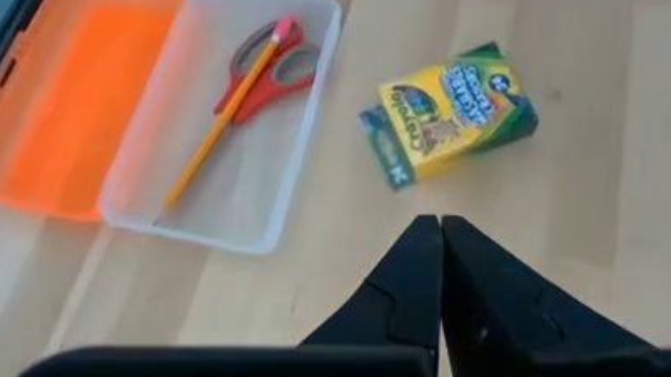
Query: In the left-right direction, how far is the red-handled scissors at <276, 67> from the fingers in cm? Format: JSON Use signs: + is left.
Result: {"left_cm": 10.2}
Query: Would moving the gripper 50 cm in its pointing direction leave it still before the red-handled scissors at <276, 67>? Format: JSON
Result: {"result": false}
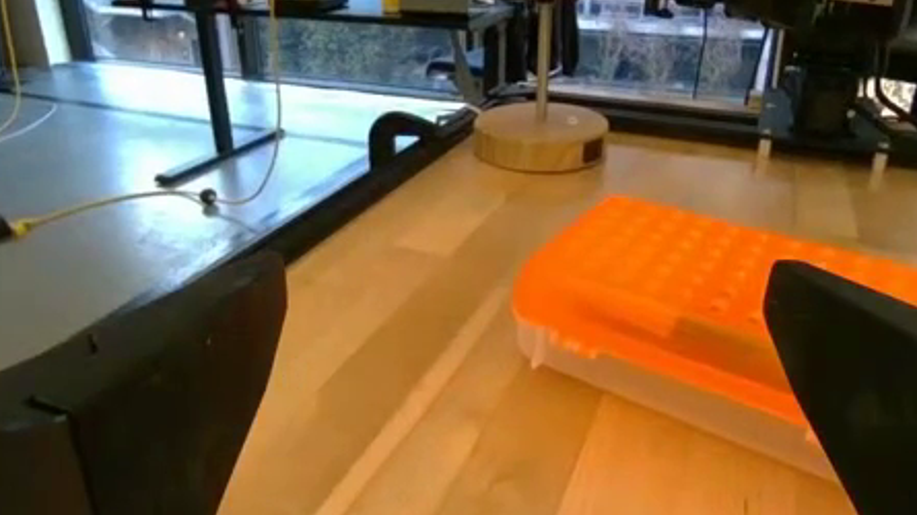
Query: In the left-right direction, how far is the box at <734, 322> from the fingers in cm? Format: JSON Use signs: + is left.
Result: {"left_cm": -11.4}
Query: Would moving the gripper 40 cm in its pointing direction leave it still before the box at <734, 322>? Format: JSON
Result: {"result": false}
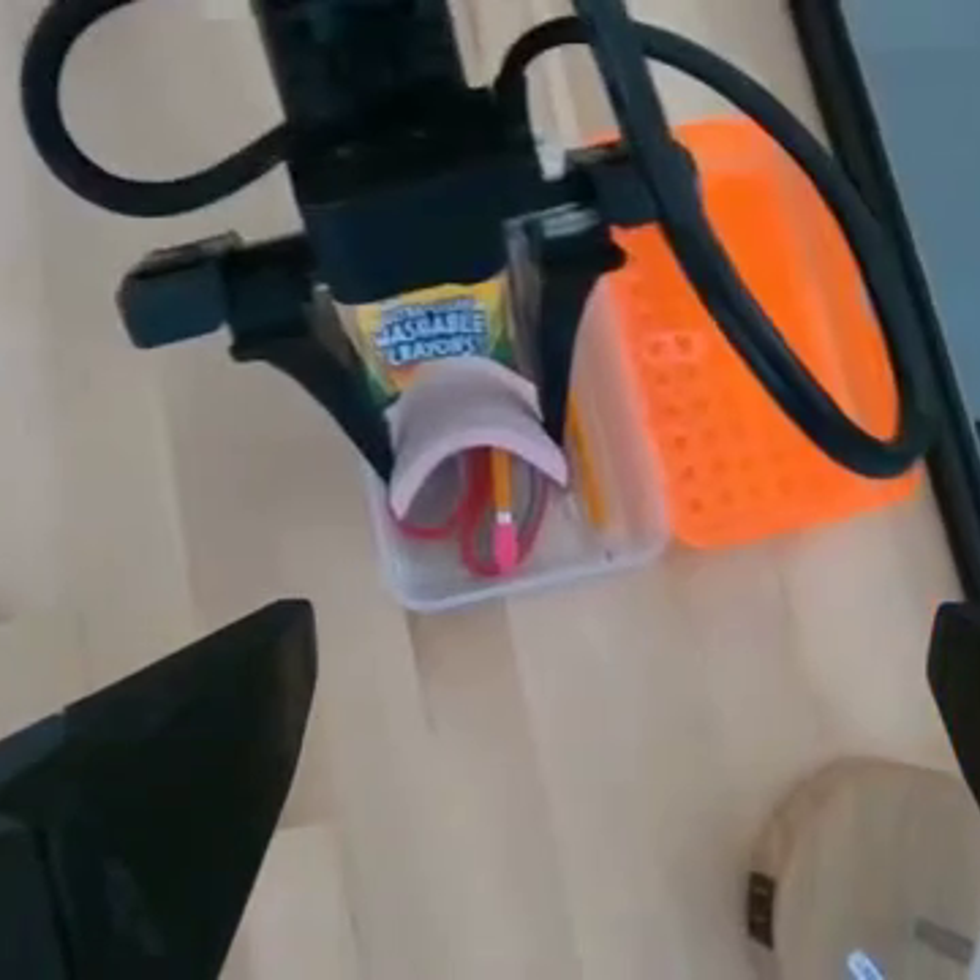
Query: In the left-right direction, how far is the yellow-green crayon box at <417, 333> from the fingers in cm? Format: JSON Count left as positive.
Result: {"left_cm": 6.3}
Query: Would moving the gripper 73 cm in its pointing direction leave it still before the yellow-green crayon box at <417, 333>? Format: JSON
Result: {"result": false}
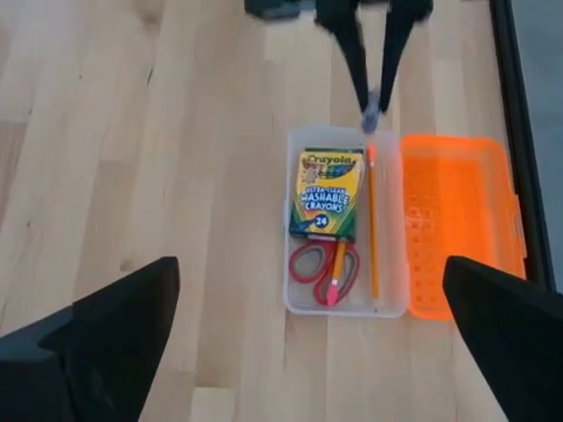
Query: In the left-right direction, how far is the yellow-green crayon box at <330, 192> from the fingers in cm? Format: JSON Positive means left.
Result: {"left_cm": -5.6}
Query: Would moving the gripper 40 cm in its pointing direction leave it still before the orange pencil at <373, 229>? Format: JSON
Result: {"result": false}
